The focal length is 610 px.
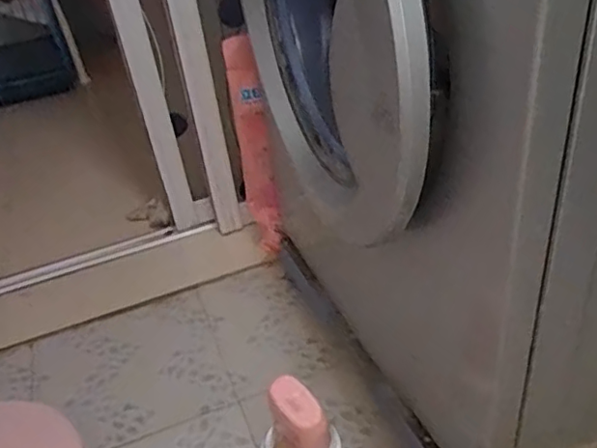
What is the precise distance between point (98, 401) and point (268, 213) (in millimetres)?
433

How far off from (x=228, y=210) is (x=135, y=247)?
20.3cm

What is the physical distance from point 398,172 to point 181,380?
0.62 meters

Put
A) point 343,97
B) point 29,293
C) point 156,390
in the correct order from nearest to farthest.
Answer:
point 343,97, point 156,390, point 29,293

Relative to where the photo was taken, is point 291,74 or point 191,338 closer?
point 291,74

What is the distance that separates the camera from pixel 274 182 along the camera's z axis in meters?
1.10

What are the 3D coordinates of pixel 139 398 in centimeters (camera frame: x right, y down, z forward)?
(-24.4, 26.8, 93.4)

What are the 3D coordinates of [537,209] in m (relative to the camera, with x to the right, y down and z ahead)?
(0.167, -0.010, 0.426)

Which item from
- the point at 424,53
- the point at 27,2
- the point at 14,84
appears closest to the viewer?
the point at 424,53

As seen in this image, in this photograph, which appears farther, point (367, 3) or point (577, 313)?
point (577, 313)

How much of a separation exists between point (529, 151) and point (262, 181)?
75.0cm

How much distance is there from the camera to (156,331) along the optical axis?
103.9cm

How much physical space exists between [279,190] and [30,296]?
536 millimetres

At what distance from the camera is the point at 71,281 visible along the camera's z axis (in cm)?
120.9

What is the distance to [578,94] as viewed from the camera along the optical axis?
0.38 metres

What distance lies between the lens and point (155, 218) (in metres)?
1.29

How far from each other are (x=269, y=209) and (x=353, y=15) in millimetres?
709

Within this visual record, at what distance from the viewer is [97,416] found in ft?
3.01

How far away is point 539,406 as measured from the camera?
1.904ft

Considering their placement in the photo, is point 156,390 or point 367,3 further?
point 156,390

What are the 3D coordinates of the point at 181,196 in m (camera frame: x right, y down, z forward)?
(-0.242, -0.057, 1.252)

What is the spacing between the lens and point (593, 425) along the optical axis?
0.64 m

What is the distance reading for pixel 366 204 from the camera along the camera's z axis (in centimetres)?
54.5
